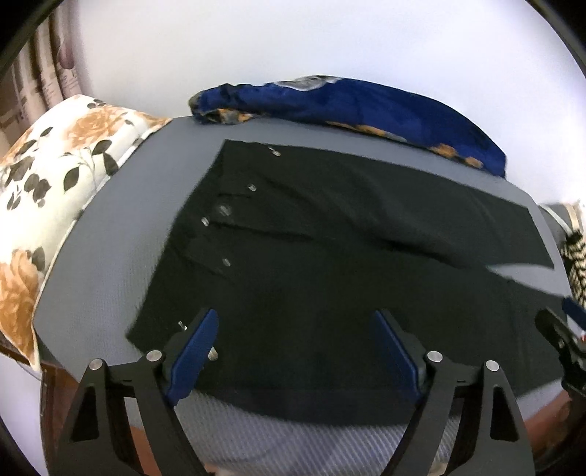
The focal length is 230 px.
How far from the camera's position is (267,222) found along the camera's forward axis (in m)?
0.266

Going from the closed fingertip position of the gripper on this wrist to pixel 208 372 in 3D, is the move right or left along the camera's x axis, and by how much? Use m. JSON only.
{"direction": "left", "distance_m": 0.078}

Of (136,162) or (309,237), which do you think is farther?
(136,162)

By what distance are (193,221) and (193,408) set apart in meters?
0.216

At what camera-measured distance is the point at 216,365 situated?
0.180 meters

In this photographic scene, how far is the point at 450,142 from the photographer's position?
0.382 metres

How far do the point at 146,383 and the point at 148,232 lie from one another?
0.890 feet

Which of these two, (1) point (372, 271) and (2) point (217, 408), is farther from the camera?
(1) point (372, 271)

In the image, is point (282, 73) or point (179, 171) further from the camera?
point (282, 73)

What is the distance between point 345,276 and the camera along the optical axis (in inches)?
9.28

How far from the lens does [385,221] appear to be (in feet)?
0.887

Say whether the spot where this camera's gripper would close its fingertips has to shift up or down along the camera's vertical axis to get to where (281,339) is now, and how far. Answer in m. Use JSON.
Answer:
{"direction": "down", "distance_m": 0.049}

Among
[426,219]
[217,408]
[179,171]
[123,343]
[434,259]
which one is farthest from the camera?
[179,171]

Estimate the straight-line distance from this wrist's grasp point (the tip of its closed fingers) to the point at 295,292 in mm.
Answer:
94

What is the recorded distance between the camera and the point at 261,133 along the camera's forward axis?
0.414 metres

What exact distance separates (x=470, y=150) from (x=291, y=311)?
1.797 feet

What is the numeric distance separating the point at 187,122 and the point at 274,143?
26.4 cm

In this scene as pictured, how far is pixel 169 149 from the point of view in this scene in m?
0.385

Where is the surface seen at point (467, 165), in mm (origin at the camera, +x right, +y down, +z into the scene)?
(445, -211, 423)

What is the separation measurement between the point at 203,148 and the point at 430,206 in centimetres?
42.0

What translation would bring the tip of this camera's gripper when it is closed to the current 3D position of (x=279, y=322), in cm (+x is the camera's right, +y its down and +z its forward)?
(-1.2, 3.6, 7.6)

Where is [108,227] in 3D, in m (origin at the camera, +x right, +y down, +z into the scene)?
(-0.294, -0.033, 0.271)

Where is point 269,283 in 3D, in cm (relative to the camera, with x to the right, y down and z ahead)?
(-2.4, 3.6, 22.7)

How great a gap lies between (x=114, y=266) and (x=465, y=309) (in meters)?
0.463

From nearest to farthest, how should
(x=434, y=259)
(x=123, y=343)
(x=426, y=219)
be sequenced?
1. (x=123, y=343)
2. (x=434, y=259)
3. (x=426, y=219)

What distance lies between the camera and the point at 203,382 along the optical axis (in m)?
0.170

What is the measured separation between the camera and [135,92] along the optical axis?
45.5cm
